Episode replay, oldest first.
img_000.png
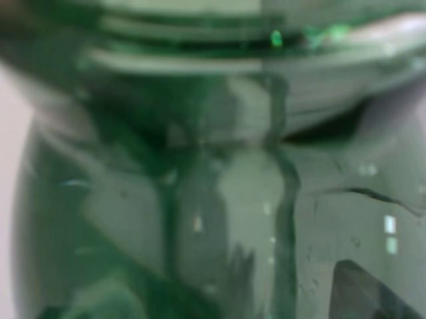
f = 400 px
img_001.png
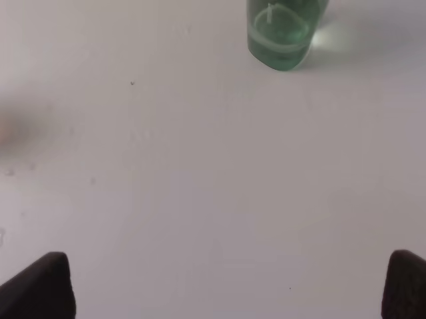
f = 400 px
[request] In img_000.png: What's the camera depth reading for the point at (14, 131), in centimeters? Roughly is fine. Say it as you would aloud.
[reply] Nineteen centimetres.
